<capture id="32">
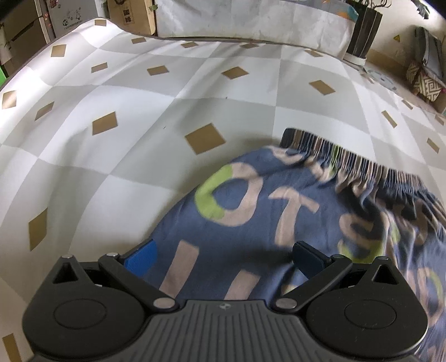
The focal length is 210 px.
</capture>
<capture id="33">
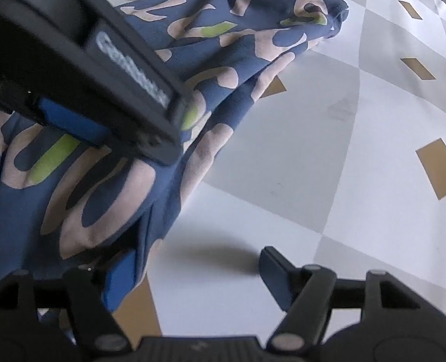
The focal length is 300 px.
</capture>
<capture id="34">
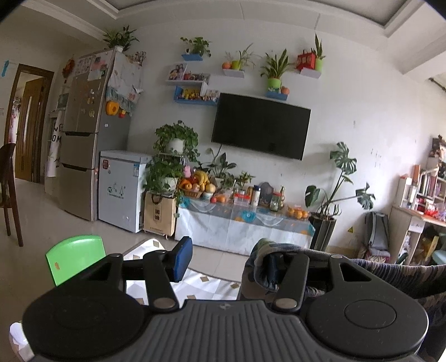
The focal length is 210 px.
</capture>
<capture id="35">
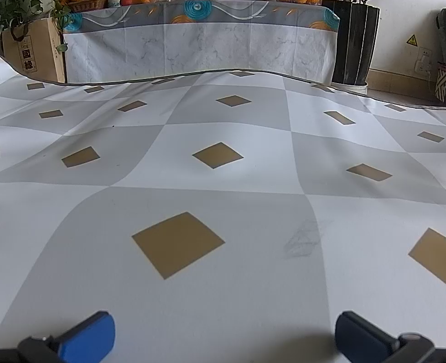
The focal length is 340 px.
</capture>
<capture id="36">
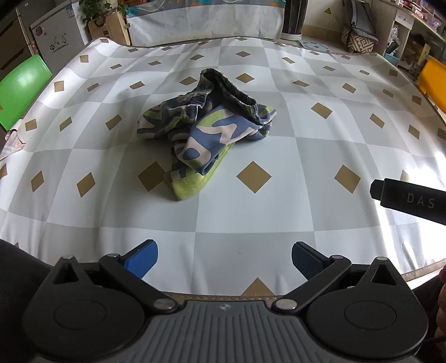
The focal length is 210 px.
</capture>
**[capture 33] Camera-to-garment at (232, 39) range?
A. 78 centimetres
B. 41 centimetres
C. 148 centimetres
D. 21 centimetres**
D.

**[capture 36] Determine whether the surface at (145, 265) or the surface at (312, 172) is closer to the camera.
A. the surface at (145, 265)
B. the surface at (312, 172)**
A.

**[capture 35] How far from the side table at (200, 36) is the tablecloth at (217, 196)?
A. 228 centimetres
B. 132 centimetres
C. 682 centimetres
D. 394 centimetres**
B.

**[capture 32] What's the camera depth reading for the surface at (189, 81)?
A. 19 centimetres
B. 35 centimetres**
B.

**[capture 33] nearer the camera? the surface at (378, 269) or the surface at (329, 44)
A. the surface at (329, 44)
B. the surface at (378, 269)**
B.

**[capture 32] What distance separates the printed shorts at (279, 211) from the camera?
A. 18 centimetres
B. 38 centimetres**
A.

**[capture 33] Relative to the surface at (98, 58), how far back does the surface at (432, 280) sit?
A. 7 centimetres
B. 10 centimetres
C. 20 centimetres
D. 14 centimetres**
B.

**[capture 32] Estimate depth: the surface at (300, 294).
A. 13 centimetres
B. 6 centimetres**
B.

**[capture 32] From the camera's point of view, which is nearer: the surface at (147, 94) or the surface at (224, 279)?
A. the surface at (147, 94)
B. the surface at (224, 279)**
B.

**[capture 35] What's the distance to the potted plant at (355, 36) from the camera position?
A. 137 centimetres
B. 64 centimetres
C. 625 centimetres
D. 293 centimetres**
A.

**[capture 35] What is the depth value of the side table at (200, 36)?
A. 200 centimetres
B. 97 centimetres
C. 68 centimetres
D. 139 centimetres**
D.

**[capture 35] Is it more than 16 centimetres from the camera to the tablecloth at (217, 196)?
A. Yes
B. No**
A.

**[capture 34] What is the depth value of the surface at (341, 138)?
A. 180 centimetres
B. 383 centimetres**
A.

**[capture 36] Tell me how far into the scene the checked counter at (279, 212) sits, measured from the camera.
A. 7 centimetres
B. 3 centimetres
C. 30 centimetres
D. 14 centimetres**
C.

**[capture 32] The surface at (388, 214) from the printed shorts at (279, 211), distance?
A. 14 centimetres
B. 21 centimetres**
A.

